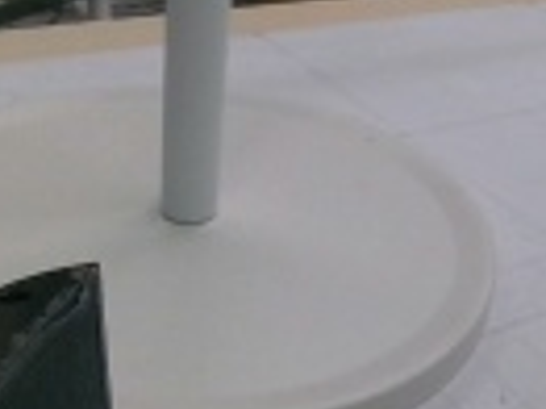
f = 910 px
Prompt: Give the range difference of the spot at 256,156 relative to the spot at 452,348. Round it.
Response: by 9 cm

Prompt: Now find how far the spot at 452,348 is from the spot at 268,127. Round it.
Response: That's roughly 15 cm.

Prompt: Determine whether the spot at 460,227 is positioned at a distance of less than 20 cm from the camera.
Response: No

Prompt: Find which of the spot at 139,306 and the spot at 127,6 lies farther from the camera.
Response: The spot at 127,6 is further.

Prompt: How far into the scene is the spot at 268,127, counting from the camera? Round it.
Response: 38 cm, roughly.

Prompt: Find the depth of the spot at 264,181. Round it.
Response: Estimated at 34 cm.

